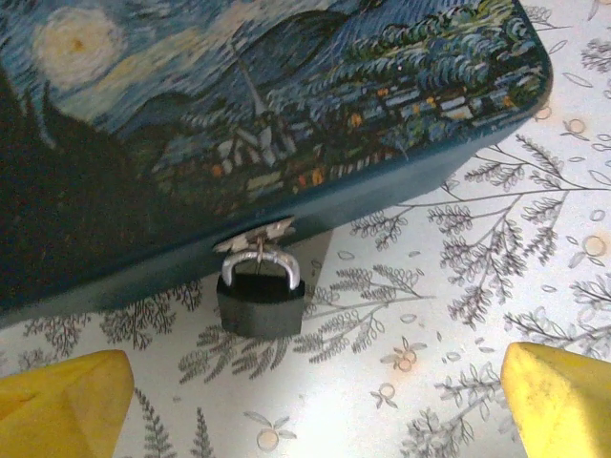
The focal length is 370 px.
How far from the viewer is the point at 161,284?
13.5cm

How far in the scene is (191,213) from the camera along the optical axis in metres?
0.088

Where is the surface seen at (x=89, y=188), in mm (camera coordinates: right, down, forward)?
(-53, -10, 89)

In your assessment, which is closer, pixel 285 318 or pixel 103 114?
pixel 103 114

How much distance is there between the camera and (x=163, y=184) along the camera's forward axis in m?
0.089

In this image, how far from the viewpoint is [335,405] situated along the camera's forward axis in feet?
0.495

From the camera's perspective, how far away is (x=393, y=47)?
94 millimetres

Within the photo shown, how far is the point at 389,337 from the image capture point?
0.155 m

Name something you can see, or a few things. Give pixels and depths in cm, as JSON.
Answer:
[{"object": "padlock", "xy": [260, 303], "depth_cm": 12.8}, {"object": "blue box", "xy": [286, 114], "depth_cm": 9.2}]

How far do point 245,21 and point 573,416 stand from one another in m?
0.114

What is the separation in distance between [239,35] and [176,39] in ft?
0.054

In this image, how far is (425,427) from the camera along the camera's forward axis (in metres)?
0.149

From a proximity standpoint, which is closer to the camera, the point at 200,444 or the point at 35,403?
the point at 35,403

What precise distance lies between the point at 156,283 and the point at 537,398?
0.373 ft

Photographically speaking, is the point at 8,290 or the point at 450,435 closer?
the point at 8,290

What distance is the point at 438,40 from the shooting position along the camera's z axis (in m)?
0.094

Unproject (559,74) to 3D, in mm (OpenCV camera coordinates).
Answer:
(118, -72, 172)

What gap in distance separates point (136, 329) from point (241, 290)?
0.060 metres
